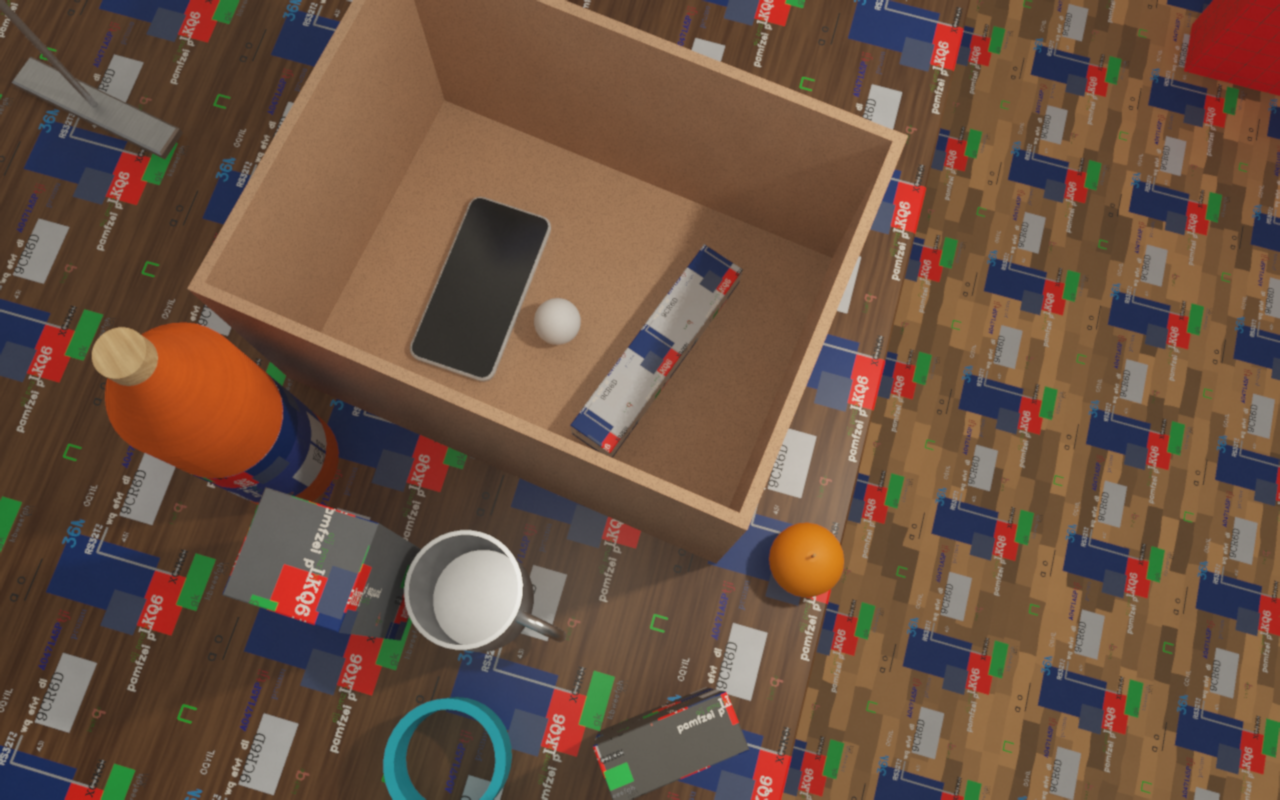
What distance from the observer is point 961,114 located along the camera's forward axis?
5.899 feet

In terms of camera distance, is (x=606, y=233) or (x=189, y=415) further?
(x=606, y=233)

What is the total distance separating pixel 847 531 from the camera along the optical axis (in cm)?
162.1

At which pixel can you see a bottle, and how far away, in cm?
[213,412], 65.7 cm

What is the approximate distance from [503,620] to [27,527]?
0.403 metres

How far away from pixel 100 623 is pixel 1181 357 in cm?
156.6

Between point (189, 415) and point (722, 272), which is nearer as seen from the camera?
point (189, 415)

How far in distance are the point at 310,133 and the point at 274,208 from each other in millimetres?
60

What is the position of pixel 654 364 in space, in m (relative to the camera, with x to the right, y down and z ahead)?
(0.012, -0.030, 0.888)

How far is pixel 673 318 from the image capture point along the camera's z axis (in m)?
0.898

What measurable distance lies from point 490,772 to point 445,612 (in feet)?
0.428

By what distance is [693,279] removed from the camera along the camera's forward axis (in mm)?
907

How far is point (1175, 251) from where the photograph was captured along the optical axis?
5.722 ft

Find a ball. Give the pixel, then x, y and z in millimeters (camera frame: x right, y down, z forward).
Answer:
(557, 321), at (-69, -66, 891)

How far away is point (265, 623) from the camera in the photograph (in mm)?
867

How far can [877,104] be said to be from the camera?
99.3 cm

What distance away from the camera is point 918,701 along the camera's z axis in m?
1.562

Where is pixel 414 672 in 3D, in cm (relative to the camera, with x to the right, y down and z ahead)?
(-18.2, 22.0, 86.0)

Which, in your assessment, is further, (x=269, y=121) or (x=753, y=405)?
(x=269, y=121)
